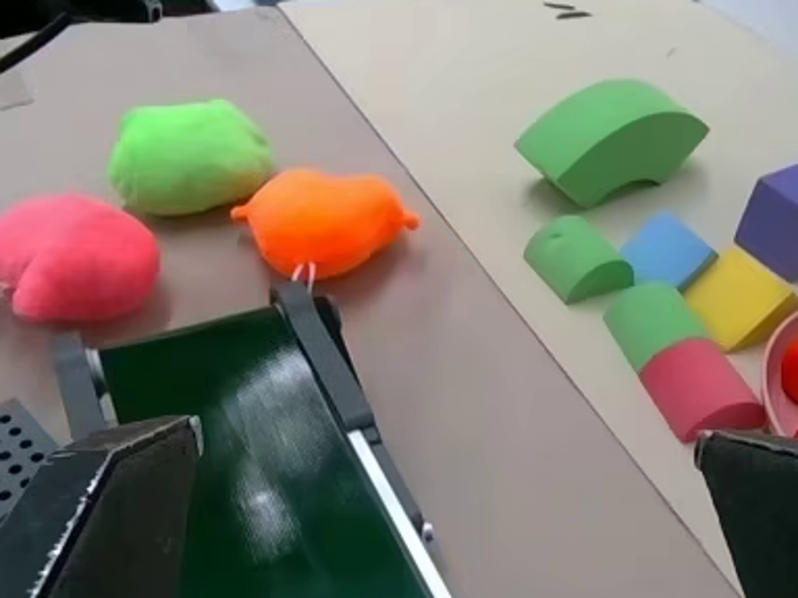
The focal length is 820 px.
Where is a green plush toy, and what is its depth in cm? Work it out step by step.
Position in the image: (183, 156)
Edge pixels: (111, 165), (269, 150)
Apparent span = sqrt((269 - 111)^2 + (165 - 150)^2) = 159 px
Real span: about 9.5 cm
Depth = focal length * real span / apparent span = 820 * 9.5 / 159 = 49.0 cm
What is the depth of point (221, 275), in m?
0.463
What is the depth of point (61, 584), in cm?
6.1
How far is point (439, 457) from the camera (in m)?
0.383
